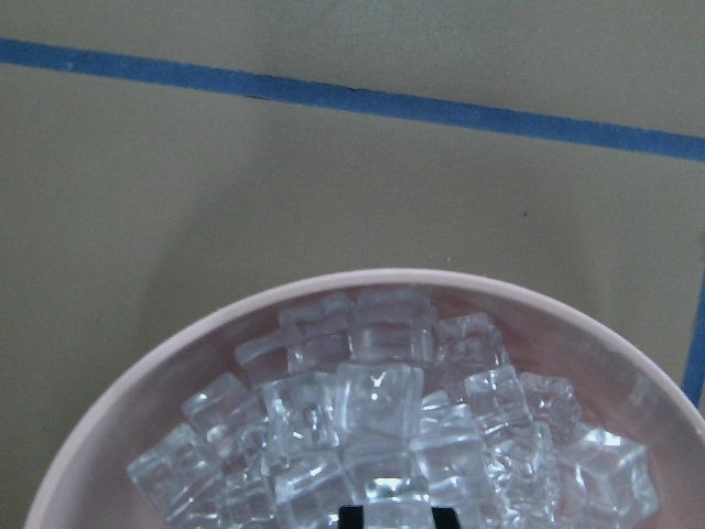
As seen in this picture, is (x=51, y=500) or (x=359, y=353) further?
(x=359, y=353)

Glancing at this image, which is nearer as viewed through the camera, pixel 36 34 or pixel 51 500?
pixel 51 500

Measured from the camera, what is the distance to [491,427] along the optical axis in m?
0.173

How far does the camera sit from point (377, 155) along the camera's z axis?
0.220 metres

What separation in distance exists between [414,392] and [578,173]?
125mm

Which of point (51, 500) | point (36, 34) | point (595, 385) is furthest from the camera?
point (36, 34)

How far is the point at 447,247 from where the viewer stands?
0.226 metres

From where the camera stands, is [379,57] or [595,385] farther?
[379,57]

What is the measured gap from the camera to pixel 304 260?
224 mm

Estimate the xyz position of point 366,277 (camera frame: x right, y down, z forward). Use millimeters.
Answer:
(3, 4, 126)

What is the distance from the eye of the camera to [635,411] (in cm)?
15.1

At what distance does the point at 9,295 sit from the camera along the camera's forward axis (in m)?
0.223

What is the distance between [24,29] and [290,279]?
15.3 cm

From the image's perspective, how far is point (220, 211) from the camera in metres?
0.221

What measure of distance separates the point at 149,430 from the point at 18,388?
100 mm

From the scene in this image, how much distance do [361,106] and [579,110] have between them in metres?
0.094

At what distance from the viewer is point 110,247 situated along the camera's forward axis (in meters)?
0.222

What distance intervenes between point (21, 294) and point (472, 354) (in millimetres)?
194

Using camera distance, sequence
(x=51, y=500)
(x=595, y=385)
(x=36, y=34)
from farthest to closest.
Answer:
(x=36, y=34)
(x=595, y=385)
(x=51, y=500)

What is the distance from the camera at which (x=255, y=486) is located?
180mm

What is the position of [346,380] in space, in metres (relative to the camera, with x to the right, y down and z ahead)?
(-0.002, 0.038, 0.164)

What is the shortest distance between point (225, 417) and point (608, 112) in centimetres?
20.0

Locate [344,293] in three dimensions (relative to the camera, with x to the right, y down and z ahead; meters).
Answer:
(-0.003, 0.010, 0.162)
